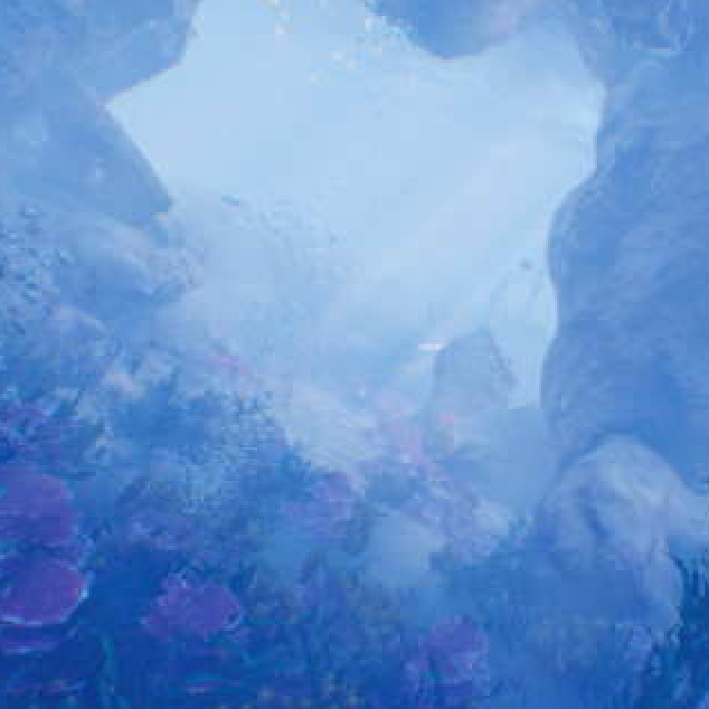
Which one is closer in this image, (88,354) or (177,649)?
(177,649)

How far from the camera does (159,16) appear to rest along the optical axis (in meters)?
16.9

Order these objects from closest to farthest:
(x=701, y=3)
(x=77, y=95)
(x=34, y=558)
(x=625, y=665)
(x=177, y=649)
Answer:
(x=34, y=558), (x=177, y=649), (x=625, y=665), (x=701, y=3), (x=77, y=95)

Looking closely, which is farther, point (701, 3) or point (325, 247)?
point (325, 247)

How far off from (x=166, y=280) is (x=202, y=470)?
540 centimetres

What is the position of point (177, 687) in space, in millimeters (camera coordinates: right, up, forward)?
(-1882, -3646, 7701)

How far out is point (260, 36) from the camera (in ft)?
179

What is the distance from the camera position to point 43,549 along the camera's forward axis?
791 cm

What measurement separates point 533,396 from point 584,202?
67.0ft

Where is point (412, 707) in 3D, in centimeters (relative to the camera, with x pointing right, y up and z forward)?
(78, -469, 893)

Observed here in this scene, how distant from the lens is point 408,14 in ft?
58.0

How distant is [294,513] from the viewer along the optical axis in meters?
12.3

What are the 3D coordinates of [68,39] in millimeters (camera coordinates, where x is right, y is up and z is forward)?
(-5467, 6059, 16049)

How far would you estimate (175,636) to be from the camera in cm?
782

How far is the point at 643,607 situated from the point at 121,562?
800 cm

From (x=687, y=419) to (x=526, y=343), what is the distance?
78.5ft

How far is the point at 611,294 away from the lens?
1364 cm

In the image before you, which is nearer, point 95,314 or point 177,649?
point 177,649

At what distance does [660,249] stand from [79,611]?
11394 mm

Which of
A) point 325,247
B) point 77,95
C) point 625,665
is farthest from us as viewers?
point 325,247

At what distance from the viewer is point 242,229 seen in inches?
1212

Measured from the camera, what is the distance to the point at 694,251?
509 inches

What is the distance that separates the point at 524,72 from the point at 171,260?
20196mm
